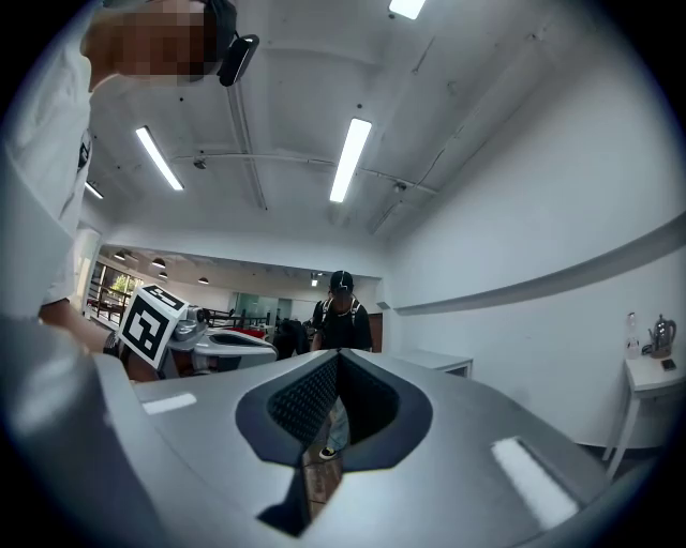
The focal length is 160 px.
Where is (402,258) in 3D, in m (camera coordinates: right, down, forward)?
(1.201, -0.247, 3.109)

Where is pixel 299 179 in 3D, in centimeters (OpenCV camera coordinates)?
(-74.4, -159.6, 254.3)

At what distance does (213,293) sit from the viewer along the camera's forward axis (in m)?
5.042

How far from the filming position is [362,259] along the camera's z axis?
352.8 cm

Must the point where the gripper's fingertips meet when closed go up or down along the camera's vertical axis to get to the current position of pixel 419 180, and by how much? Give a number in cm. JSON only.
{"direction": "up", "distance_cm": 135.4}

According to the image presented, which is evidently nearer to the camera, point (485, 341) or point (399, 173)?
point (485, 341)

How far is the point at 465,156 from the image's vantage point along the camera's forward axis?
1528 mm

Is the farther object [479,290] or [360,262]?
[360,262]

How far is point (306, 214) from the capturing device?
11.429ft

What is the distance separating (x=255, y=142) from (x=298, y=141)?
2.147 feet

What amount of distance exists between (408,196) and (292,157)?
186.1 centimetres

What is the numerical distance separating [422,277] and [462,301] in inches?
29.75

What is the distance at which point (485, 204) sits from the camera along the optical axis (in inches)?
54.96

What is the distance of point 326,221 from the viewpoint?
3.558 meters

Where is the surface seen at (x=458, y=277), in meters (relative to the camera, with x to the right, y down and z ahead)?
(1.441, 0.087, 1.759)

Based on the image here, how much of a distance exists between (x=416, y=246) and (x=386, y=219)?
0.854 metres

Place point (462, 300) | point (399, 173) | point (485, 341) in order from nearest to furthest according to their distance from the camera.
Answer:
point (485, 341)
point (462, 300)
point (399, 173)

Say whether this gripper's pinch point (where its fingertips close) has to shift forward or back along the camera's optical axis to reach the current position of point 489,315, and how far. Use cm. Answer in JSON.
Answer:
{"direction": "forward", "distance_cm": 128.5}

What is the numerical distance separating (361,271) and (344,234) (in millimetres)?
908

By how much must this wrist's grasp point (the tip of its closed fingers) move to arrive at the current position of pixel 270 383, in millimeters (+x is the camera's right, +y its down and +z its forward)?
(-26, -1, -45)

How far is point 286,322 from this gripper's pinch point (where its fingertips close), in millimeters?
1948

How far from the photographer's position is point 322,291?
18.534 ft

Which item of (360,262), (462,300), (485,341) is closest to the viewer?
(485,341)

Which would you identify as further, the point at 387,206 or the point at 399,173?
the point at 387,206

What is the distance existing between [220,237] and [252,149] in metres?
1.946

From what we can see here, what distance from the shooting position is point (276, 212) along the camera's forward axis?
10.945 ft

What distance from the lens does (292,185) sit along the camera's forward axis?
2.684 m
